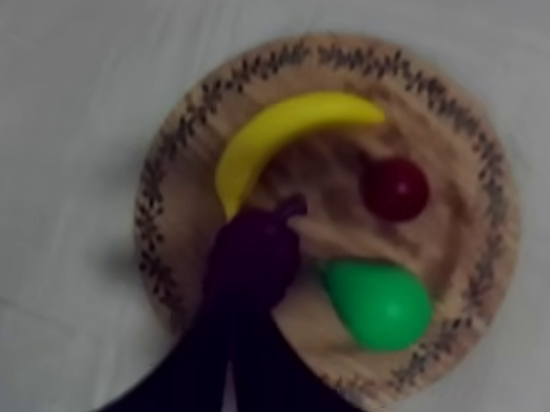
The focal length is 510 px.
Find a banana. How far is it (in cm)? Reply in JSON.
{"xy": [310, 112], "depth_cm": 37.1}
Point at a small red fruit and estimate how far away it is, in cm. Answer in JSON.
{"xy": [394, 185], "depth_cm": 34.1}
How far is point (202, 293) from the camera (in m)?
0.39
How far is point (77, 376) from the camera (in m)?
0.40
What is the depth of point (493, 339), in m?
0.35
